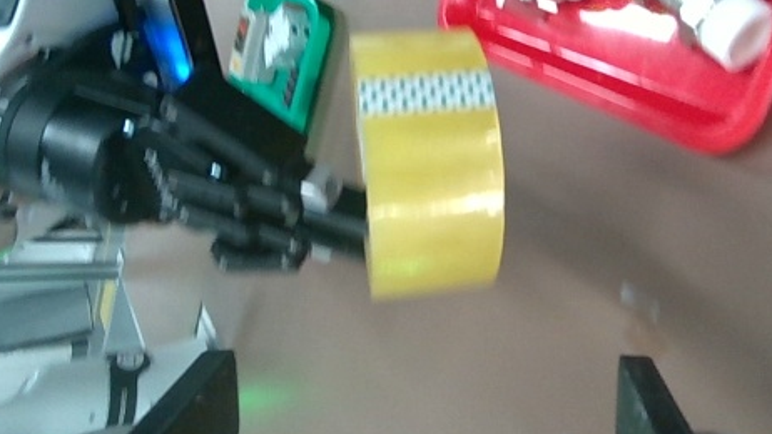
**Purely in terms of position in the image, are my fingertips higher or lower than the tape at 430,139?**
Lower.

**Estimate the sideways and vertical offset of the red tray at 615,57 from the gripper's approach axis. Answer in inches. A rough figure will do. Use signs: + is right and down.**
(4, -3)

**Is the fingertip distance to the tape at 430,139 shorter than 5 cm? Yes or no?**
No.

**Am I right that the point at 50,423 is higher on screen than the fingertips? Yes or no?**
No.

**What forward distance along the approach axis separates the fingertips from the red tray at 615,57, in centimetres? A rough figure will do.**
32

